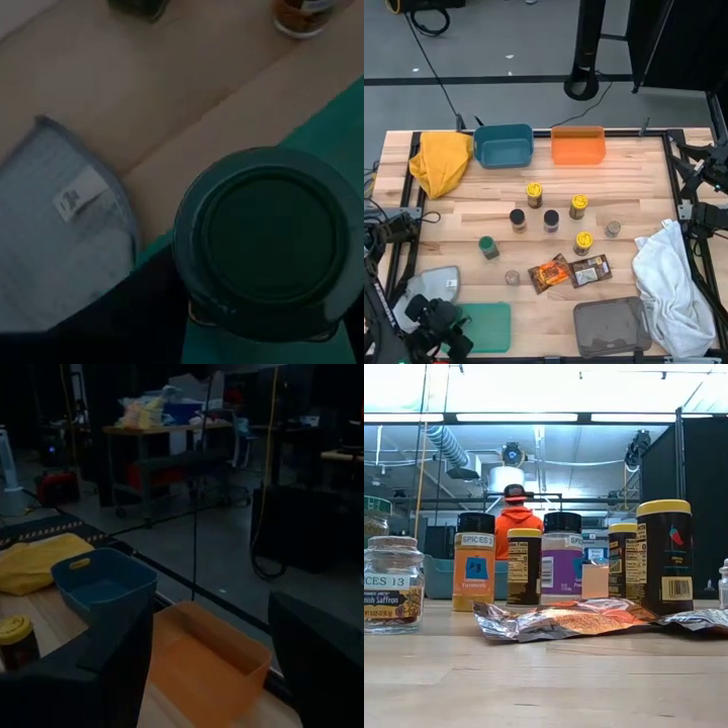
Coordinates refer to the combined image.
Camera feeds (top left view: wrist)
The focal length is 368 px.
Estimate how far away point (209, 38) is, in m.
0.249
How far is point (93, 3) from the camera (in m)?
0.260
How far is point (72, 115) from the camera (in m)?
0.240
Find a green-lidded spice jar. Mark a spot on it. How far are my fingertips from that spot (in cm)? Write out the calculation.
Where the fingertips would meet: pixel (256, 252), depth ≈ 11.0 cm
Green-lidded spice jar: pixel (271, 244), depth ≈ 7.5 cm
Forward = object depth - fingertip depth = 7.5 - 11.0 = -3.5 cm
Right of the fingertips ≈ 0.0 cm
Down from the fingertips ≈ -0.8 cm
Total distance = √(forward² + right² + down²) = √((-3.5)² + 0.0² + (-0.8)²) = 3.6 cm
